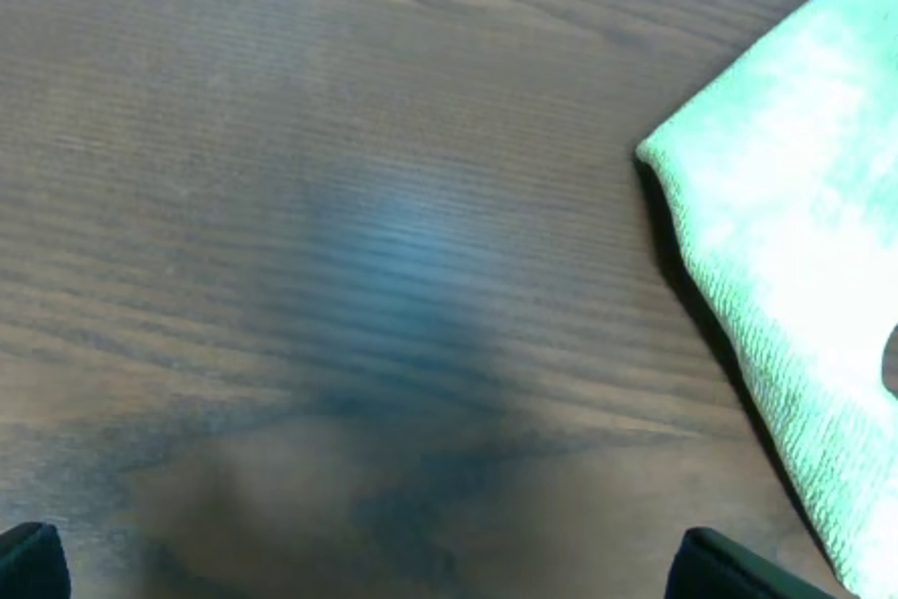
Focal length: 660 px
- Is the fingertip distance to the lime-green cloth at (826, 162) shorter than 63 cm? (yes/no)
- yes
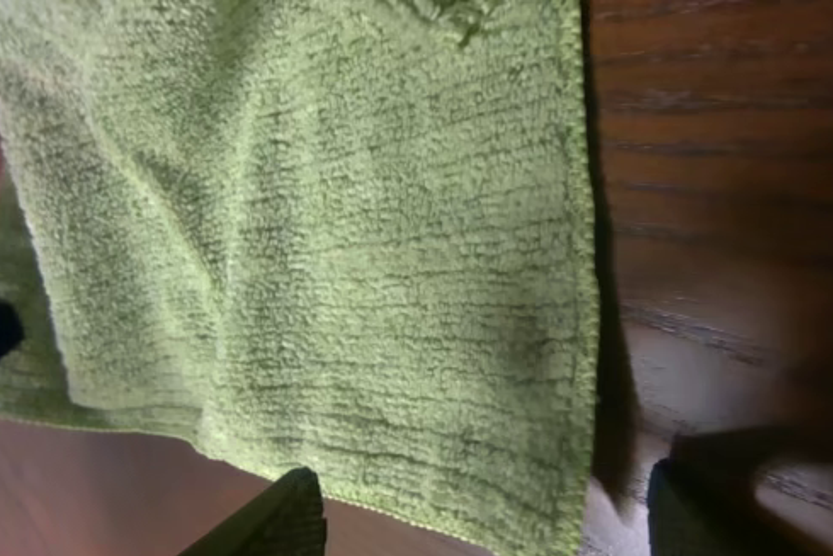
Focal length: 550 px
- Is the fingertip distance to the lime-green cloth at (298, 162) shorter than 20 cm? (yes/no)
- yes
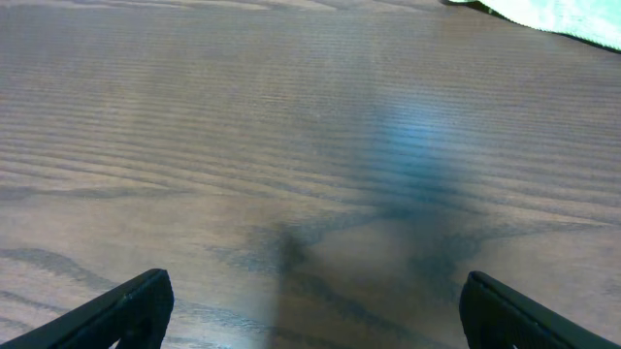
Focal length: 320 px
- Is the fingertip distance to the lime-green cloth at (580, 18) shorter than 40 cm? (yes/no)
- yes
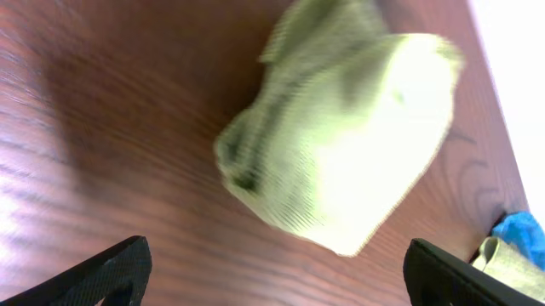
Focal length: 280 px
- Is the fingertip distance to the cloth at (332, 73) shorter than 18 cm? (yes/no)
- yes
